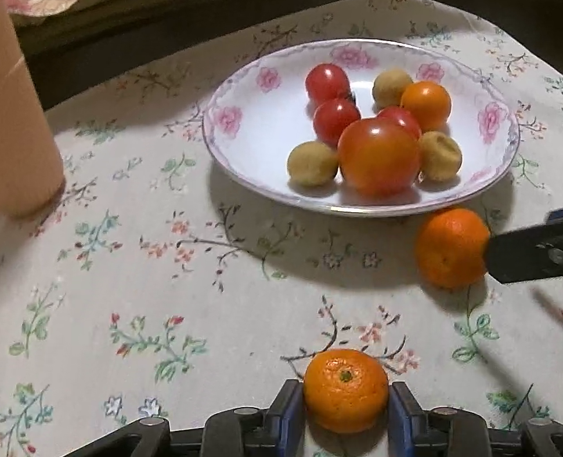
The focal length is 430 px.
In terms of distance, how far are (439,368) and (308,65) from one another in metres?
0.231

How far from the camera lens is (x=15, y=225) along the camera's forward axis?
0.254 m

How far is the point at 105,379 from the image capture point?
0.179 meters

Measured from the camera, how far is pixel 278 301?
200 millimetres

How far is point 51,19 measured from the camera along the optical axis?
1.013 ft

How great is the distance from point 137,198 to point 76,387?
122 mm

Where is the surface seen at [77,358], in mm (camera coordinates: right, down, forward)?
(-100, 58, 187)

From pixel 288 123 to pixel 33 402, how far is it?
221 mm

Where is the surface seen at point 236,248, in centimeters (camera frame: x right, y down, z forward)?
(-2.3, 1.0, 22.4)

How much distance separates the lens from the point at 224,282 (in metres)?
0.210

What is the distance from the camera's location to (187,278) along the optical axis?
21.4 cm

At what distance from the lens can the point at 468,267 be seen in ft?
0.585

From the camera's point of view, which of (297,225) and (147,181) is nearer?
(297,225)

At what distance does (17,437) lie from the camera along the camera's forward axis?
159mm

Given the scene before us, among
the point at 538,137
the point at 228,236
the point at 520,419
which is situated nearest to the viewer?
the point at 520,419

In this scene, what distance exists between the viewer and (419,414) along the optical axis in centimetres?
10.7

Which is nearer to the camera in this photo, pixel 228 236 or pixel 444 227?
pixel 444 227

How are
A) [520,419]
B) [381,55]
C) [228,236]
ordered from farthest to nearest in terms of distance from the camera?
1. [381,55]
2. [228,236]
3. [520,419]

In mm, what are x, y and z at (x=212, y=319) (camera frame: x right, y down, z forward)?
(-32, 41, 197)

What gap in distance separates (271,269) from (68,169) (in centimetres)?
18.3

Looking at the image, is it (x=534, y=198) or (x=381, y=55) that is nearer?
(x=534, y=198)

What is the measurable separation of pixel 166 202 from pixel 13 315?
0.111 meters
